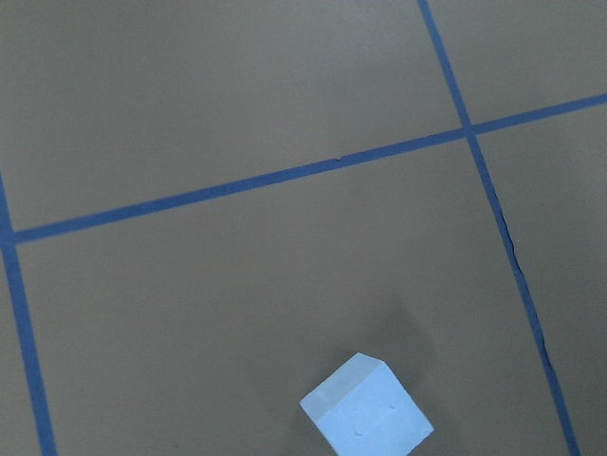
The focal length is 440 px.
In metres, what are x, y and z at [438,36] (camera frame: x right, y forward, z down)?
(0.130, 0.425, -0.186)

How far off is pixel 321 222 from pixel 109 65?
0.716 ft

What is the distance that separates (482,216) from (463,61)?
0.152m

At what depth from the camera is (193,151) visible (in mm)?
364

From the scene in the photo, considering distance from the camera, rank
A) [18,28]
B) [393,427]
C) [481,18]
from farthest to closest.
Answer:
[481,18] → [18,28] → [393,427]

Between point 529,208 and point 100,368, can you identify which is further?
point 529,208

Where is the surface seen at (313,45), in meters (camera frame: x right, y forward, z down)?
(0.009, 0.399, -0.167)

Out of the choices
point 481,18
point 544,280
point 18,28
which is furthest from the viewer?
point 481,18

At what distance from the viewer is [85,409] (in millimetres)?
321

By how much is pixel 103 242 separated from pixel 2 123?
4.77 inches

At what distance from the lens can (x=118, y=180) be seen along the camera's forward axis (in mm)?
349

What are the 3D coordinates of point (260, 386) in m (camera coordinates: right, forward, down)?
(-0.034, 0.347, 0.123)

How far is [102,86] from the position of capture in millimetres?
358

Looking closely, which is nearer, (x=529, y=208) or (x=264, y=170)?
(x=264, y=170)

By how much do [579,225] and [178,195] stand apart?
374 mm

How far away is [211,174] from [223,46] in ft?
0.379

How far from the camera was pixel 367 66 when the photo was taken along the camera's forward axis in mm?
406

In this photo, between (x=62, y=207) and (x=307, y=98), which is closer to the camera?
(x=62, y=207)

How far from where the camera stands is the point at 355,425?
0.299 meters

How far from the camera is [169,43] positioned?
374mm

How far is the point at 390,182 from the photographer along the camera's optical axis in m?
0.393

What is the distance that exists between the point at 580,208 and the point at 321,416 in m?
0.322

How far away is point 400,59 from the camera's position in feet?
1.356
